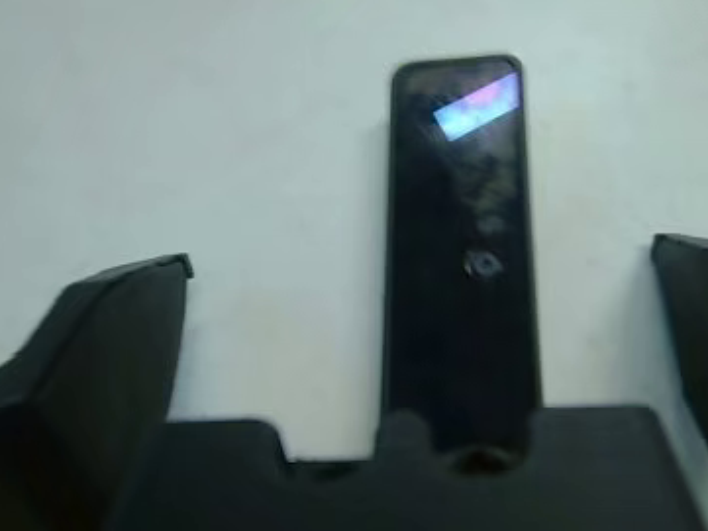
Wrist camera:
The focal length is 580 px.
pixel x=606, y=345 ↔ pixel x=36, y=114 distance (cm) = 15.2
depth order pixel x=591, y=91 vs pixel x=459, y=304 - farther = pixel x=591, y=91
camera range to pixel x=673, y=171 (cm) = 11.5
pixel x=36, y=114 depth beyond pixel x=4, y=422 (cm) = 8.7
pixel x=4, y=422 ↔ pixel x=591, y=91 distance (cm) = 12.3
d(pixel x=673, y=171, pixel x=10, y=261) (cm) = 15.2
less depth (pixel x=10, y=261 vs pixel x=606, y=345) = pixel x=606, y=345
